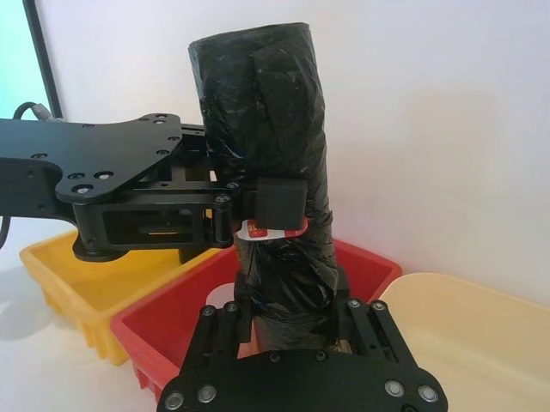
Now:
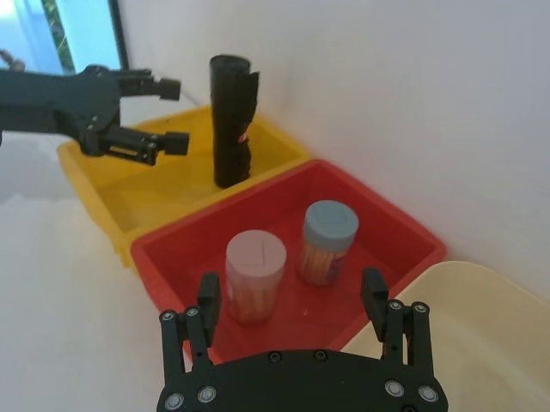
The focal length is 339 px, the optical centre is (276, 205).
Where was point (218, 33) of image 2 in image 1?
hidden
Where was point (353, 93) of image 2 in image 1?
hidden
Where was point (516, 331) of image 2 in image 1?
[479, 322]
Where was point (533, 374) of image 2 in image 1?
[506, 360]
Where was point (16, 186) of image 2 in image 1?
out of view
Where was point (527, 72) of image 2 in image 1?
[411, 113]
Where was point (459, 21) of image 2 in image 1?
[355, 87]
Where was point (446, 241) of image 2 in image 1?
[399, 263]
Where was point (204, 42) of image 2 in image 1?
hidden
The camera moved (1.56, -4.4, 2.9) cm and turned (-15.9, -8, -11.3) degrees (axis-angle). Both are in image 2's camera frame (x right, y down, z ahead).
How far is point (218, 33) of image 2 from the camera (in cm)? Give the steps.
In image 1: hidden, so can't triangulate
Depth ≈ 49.2 cm
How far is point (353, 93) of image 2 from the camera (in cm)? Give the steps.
In image 1: hidden, so can't triangulate
Depth ≈ 36.0 cm
